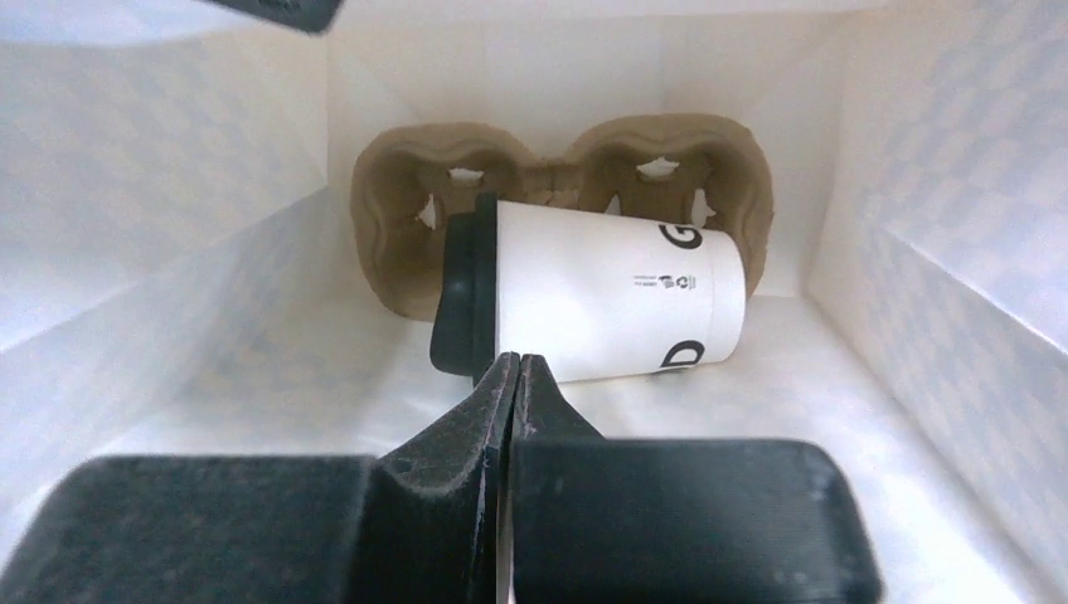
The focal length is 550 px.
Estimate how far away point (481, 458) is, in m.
0.08
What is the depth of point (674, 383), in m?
0.24
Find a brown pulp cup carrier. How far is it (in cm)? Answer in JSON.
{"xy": [406, 175], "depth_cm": 29.5}
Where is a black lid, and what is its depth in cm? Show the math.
Position in the image: (465, 321)
Edge pixels: (462, 374), (464, 213)
Span in pixels = sqrt((464 - 462)^2 + (374 - 213)^2) = 161 px
Real span: about 6.6 cm
Distance = focal length * real span / span in pixels = 550 * 6.6 / 161 = 22.5 cm
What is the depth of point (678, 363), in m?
0.23
